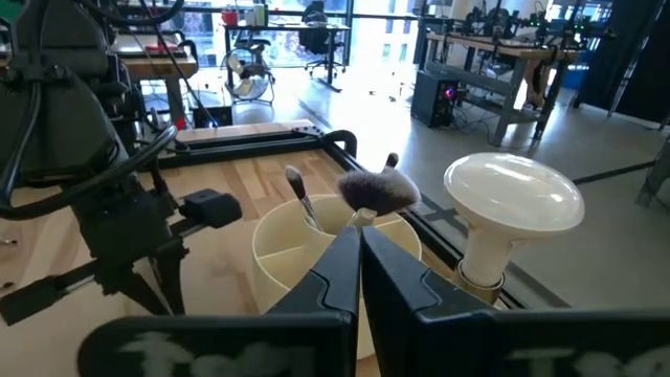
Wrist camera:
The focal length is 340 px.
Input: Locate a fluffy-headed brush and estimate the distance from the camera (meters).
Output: (379, 191), 0.258 meters
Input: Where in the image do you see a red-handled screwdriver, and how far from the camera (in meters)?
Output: I can't find the red-handled screwdriver in this picture.
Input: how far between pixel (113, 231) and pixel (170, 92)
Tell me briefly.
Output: 1.459 meters or so.
